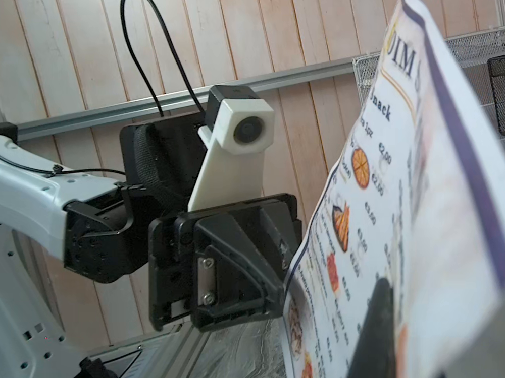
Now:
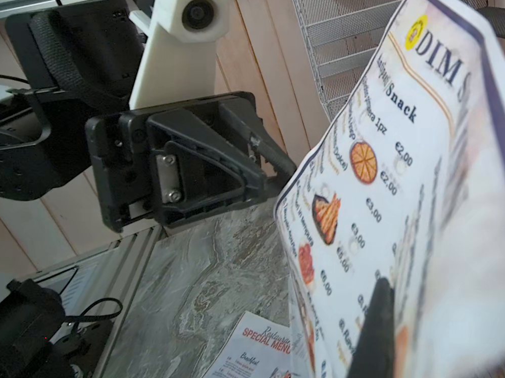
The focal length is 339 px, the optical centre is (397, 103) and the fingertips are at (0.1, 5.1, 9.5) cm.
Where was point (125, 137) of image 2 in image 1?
[176, 239]
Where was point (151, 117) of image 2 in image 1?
[199, 221]
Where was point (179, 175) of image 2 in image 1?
[215, 278]
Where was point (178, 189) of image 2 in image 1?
[213, 292]
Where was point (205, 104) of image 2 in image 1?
[248, 208]
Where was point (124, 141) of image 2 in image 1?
[175, 242]
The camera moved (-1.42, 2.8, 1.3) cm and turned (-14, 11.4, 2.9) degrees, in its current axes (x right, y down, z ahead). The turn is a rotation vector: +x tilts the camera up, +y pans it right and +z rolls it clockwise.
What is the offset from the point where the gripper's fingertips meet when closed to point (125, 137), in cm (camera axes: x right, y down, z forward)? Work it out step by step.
Same point in image 1: (176, 239)
Lens distortion: small, but non-square pixels can throw off triangulation
Depth: about 19.0 cm
Right of the camera = (x - centre x) * depth / focal length = (125 - 397) * 19.0 / 339 = -15.2 cm
Down from the camera = (y - centre y) * depth / focal length = (137 - 103) * 19.0 / 339 = 1.9 cm
Offset = (right, down, depth) - fingertips = (-15.2, 1.9, 19.0) - (0.1, 5.1, 9.5) = (-15.3, -3.2, 9.5) cm
If I closed now, would that point be between the fingertips? no
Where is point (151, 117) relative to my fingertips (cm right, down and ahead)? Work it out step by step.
Same point in image 1: (199, 221)
Lens distortion: small, but non-square pixels can throw off triangulation
Depth: about 18.8 cm
Right of the camera = (x - centre x) * depth / focal length = (151 - 397) * 18.8 / 339 = -13.6 cm
Down from the camera = (y - centre y) * depth / focal length = (117 - 103) * 18.8 / 339 = 0.8 cm
Offset = (right, down, depth) - fingertips = (-13.6, 0.8, 18.8) - (0.1, 5.1, 9.5) = (-13.7, -4.3, 9.3) cm
If I closed now, would that point be between the fingertips? no
